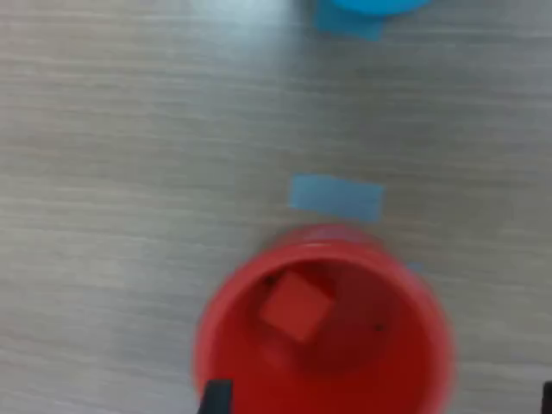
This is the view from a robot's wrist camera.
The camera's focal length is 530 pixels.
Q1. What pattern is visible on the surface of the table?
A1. The surface has a streaky, wood-grain pattern.

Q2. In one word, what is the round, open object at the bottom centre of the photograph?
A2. Cup

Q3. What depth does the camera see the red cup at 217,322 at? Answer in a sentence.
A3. Its depth is about 19.4 cm.

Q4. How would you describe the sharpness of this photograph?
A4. Blurry and soft

